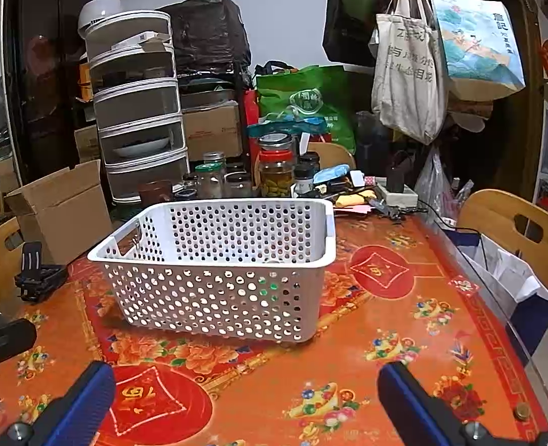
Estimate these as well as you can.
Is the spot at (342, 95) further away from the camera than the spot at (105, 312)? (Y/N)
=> Y
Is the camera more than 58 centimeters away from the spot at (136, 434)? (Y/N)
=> N
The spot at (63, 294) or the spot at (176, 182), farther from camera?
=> It would be the spot at (176, 182).
